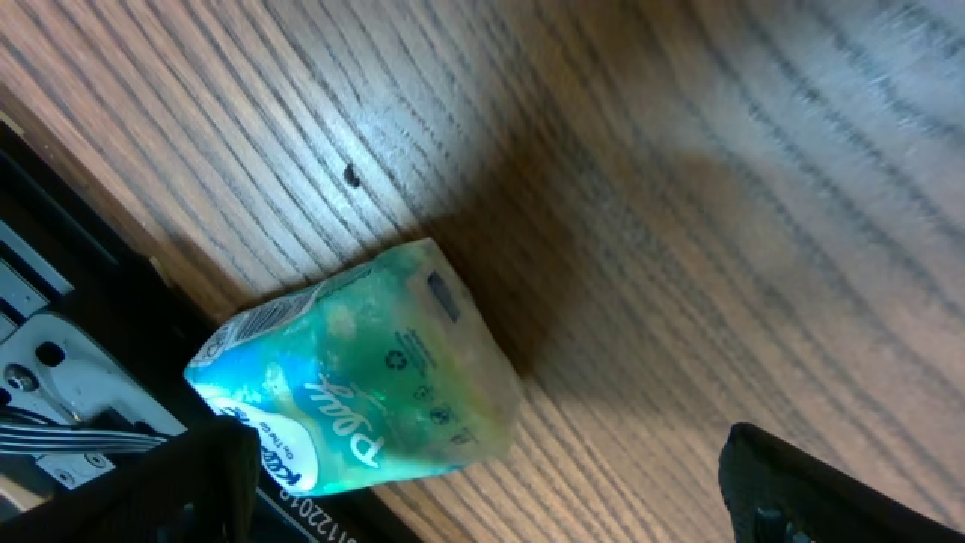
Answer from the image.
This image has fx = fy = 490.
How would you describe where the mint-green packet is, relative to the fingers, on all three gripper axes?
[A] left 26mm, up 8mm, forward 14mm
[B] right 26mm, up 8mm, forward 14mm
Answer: [A] left 26mm, up 8mm, forward 14mm
